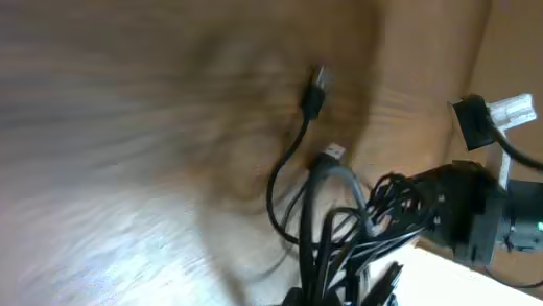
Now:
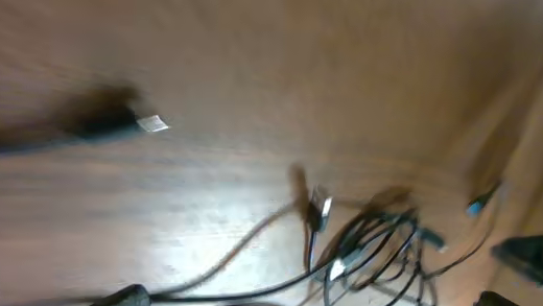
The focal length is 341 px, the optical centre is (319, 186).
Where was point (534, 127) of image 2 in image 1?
[447, 28]
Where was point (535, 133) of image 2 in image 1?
[449, 35]
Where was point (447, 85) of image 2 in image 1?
out of view
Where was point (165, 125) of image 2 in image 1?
out of view
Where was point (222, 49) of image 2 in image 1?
out of view
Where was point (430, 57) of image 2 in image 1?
out of view
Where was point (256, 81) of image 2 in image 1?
out of view
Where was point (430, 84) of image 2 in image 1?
out of view
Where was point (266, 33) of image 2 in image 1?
out of view
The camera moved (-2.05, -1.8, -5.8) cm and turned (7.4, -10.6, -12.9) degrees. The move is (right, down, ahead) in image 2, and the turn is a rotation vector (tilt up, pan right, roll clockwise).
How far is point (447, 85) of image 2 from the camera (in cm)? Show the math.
In image 1: out of view, so can't triangulate
Depth ≈ 25.8 cm
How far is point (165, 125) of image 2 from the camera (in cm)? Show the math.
In image 1: out of view, so can't triangulate
Depth ≈ 12.5 cm
